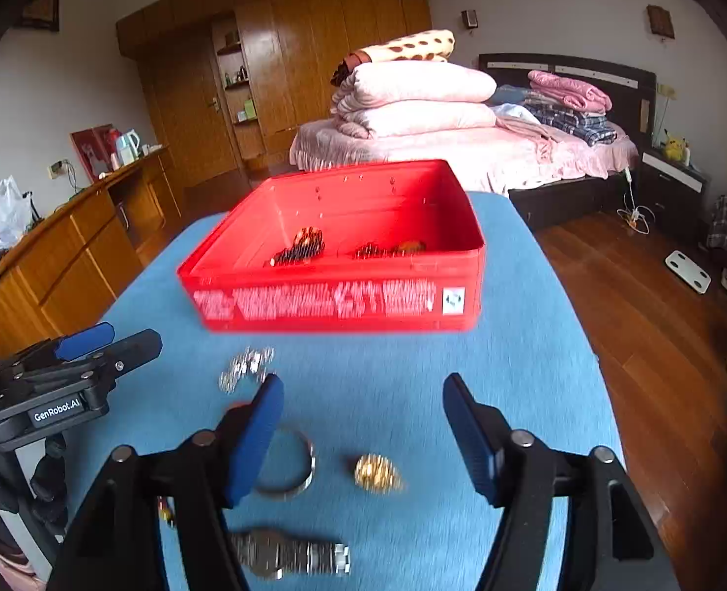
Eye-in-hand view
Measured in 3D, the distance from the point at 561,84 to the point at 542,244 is thirty-seven inches.
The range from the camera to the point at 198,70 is ninety-nine inches.
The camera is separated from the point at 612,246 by forty-four inches.
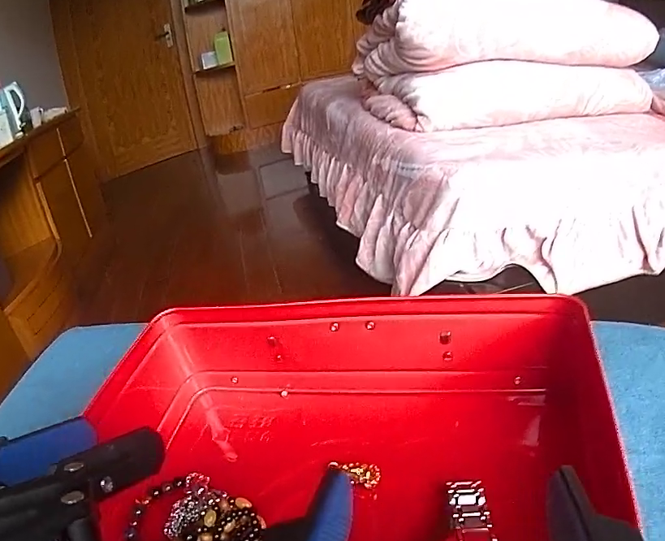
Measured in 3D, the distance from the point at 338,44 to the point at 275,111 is twenty-four inches.
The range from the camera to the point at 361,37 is forty-nine inches.
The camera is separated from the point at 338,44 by one hundred twenty-three inches.
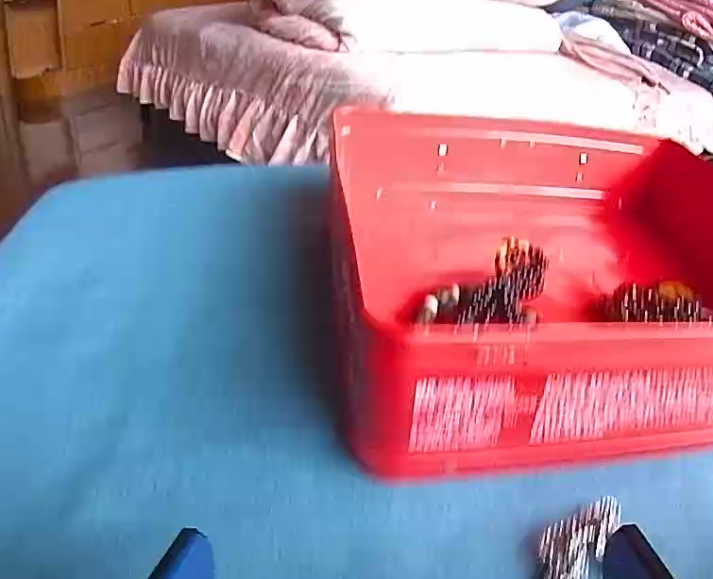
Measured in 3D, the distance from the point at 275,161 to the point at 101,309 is thirty-five inches.
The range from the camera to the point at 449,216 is fifteen inches.
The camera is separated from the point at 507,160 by fifteen inches.
